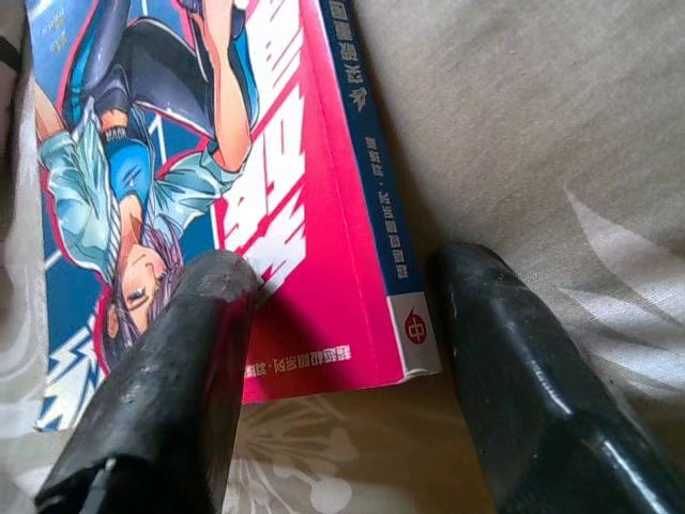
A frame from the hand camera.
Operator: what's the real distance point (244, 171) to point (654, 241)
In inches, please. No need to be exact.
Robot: ~4 in
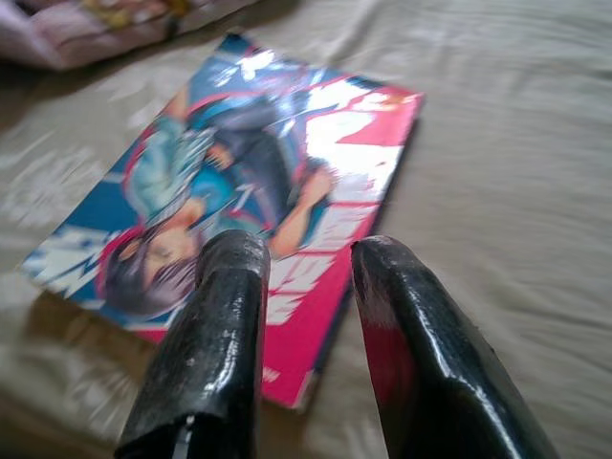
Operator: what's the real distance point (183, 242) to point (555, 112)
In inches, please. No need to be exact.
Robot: ~11 in
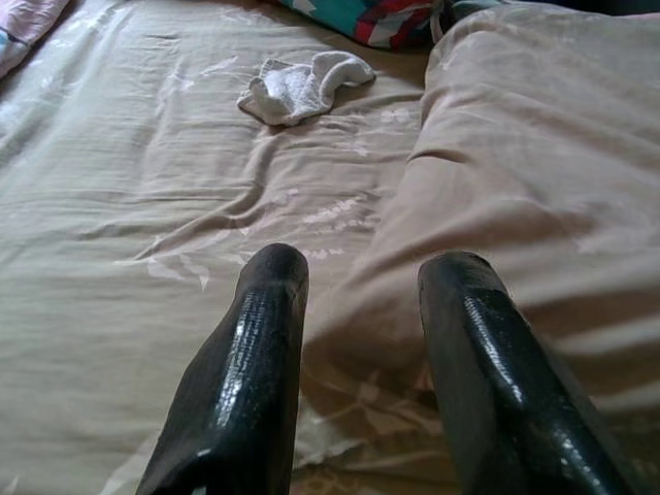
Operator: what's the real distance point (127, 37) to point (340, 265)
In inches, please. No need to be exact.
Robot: ~26 in
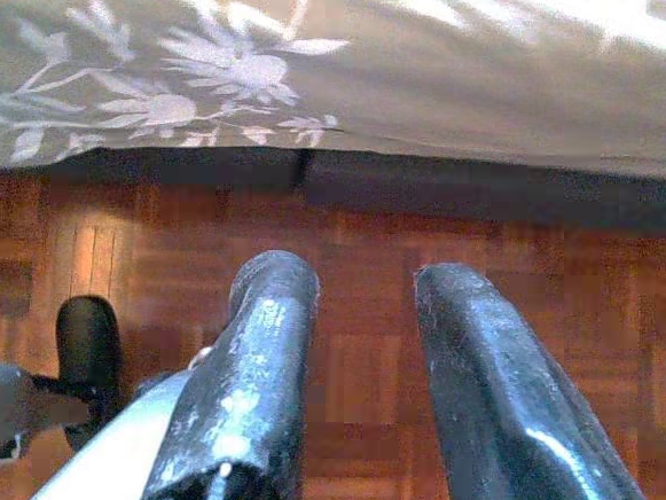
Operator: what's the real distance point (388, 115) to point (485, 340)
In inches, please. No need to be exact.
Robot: ~13 in
